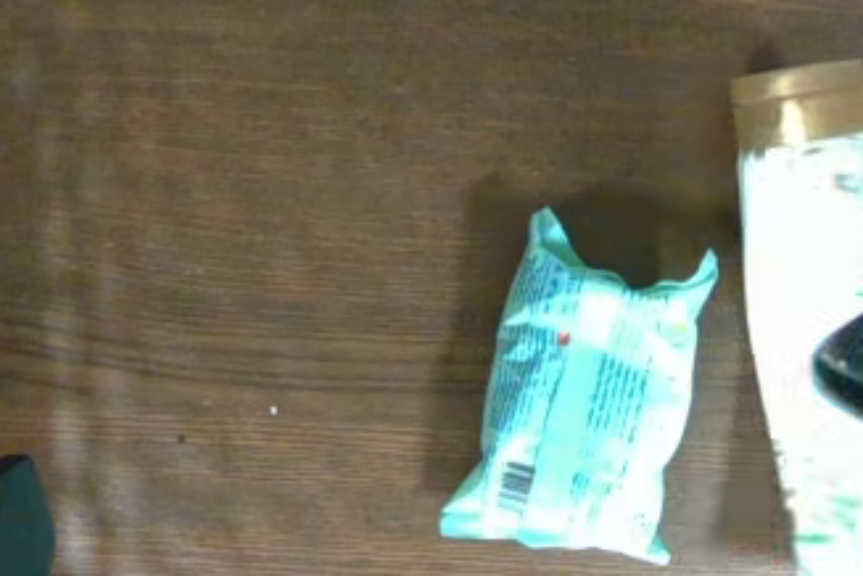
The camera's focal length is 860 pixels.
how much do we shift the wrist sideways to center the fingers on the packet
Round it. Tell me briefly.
It comes to 4 centimetres to the right.
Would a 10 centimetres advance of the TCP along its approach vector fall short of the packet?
yes
